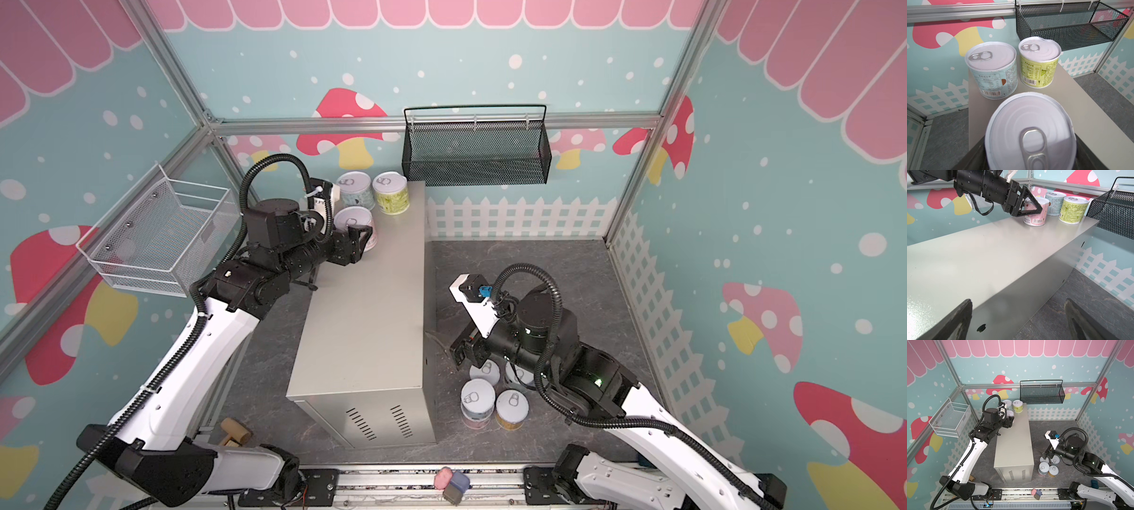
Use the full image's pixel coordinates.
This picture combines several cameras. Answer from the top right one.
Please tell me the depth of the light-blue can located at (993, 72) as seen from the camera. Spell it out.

Thirteen centimetres.

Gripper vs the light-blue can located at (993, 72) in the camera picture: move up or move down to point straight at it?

Up.

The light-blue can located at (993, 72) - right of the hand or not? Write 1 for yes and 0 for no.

0

